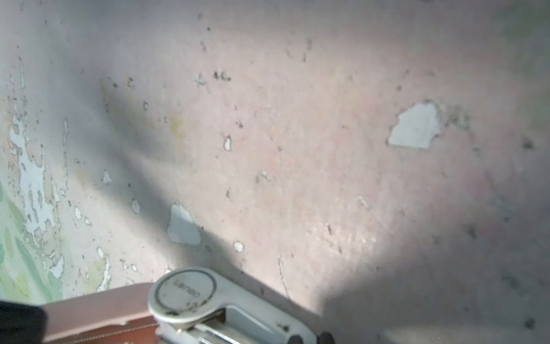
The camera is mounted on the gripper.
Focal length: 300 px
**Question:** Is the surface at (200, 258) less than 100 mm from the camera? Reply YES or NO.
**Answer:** NO

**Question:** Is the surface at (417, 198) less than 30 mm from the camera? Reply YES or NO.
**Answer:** NO

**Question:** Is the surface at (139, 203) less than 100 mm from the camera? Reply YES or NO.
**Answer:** NO

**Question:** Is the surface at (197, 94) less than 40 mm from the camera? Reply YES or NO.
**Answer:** NO

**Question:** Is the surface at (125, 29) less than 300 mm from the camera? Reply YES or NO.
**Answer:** YES

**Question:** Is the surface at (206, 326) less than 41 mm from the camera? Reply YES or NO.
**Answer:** NO

